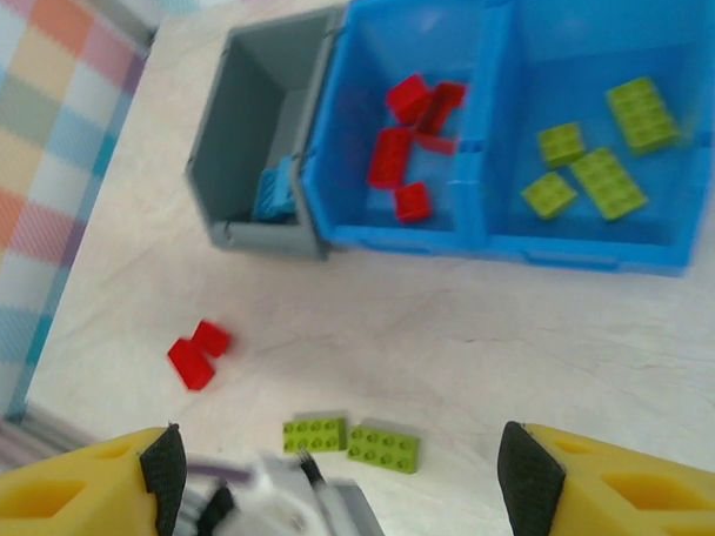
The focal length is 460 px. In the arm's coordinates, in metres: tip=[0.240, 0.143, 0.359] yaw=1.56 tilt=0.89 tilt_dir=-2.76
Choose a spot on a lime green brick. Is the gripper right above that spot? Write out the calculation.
Lime green brick: pixel (599, 171)
Going straight down, the gripper lands at: (517, 442)
Gap right in the image ≈ 0.100 m
Gap up in the image ≈ 0.223 m
Image right, in the arm's axes = (cos(yaw), sin(yaw)) = (cos(1.56), sin(1.56)) = (0.011, 1.000)
Image up, in the arm's axes = (-sin(yaw), cos(yaw)) = (-1.000, 0.011)
Move = gap right · image right + gap up · image up = 0.100 · (0.011, 1.000) + 0.223 · (-1.000, 0.011) = (-0.222, 0.102) m
Goal = tip + move = (0.240, 0.143) + (-0.222, 0.102) = (0.018, 0.245) m
Distance to move = √((-0.222)² + 0.102²) = 0.244 m
Lined up (within 0.02 m)? 0.244 ≥ 0.02, so no
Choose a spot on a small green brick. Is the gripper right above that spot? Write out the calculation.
Small green brick: pixel (548, 196)
Going straight down, the gripper lands at: (517, 442)
Gap right in the image ≈ 0.056 m
Gap up in the image ≈ 0.205 m
Image right, in the arm's axes = (cos(yaw), sin(yaw)) = (cos(1.56), sin(1.56)) = (0.011, 1.000)
Image up, in the arm's axes = (-sin(yaw), cos(yaw)) = (-1.000, 0.011)
Move = gap right · image right + gap up · image up = 0.056 · (0.011, 1.000) + 0.205 · (-1.000, 0.011) = (-0.204, 0.058) m
Goal = tip + move = (0.240, 0.143) + (-0.204, 0.058) = (0.036, 0.201) m
Distance to move = √((-0.204)² + 0.058²) = 0.212 m
Lined up (within 0.02 m)? 0.212 ≥ 0.02, so no
